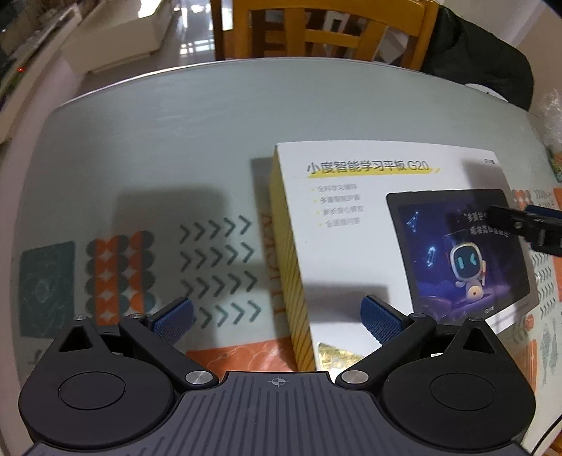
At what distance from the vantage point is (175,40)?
1.396m

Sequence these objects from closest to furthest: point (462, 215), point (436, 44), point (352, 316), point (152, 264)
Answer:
point (352, 316) → point (462, 215) → point (152, 264) → point (436, 44)

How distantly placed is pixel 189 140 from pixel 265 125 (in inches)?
3.35

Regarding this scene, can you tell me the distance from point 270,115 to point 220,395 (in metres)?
0.285

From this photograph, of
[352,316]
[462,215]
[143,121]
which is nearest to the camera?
[352,316]

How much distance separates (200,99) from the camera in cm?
27.5

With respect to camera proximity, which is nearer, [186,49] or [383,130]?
[383,130]

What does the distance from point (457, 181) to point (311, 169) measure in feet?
0.443

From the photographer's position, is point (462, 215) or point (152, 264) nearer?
point (462, 215)

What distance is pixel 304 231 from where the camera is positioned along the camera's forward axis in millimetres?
161

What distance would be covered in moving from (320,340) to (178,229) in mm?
158

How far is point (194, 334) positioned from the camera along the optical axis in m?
0.203

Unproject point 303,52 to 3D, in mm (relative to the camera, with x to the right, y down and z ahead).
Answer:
(50, -383, 435)

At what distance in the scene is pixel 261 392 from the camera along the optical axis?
0.056 m

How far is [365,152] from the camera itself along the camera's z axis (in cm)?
18.4

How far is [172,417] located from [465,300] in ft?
0.651

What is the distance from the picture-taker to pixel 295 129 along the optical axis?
27.2 centimetres

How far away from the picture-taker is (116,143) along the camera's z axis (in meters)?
0.250

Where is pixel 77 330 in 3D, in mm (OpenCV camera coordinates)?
(-75, 34, 71)

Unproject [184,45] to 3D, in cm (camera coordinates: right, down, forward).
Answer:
(-66.3, -136.9, 137.9)

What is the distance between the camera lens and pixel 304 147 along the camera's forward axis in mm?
180

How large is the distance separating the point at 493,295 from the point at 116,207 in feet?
1.173
